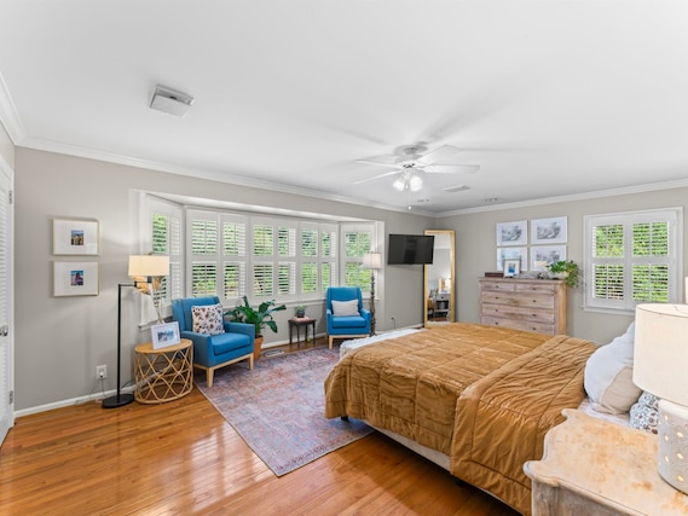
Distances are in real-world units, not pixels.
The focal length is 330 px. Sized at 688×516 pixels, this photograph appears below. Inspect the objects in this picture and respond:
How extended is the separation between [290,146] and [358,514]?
2951 millimetres

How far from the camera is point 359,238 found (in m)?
6.48

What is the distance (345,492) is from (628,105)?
3.25m

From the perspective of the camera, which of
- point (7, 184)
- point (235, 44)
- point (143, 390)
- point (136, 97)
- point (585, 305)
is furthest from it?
point (585, 305)

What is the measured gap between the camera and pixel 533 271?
5.79 m

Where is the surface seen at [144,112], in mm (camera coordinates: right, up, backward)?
(-1520, 1106, -2530)

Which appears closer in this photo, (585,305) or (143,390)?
(143,390)

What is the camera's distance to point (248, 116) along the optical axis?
2589 mm

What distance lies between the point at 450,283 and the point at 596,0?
582cm

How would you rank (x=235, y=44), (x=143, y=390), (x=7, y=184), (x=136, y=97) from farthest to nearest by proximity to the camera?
1. (x=143, y=390)
2. (x=7, y=184)
3. (x=136, y=97)
4. (x=235, y=44)

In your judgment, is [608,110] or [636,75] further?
[608,110]

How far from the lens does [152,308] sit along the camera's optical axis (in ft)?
12.7

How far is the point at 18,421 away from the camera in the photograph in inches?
115

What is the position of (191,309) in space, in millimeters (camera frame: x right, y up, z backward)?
(-1920, -654, -4184)

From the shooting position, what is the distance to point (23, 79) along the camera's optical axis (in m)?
2.09

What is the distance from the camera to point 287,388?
145 inches

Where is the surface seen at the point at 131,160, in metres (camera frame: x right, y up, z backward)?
(-2.28, 1.05, -3.56)

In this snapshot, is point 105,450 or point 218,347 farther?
point 218,347

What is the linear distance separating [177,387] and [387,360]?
2521 mm

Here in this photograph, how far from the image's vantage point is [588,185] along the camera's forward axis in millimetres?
4723

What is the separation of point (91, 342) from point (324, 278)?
367 cm

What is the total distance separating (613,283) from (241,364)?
556 cm

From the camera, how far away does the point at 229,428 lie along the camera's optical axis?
2852 mm
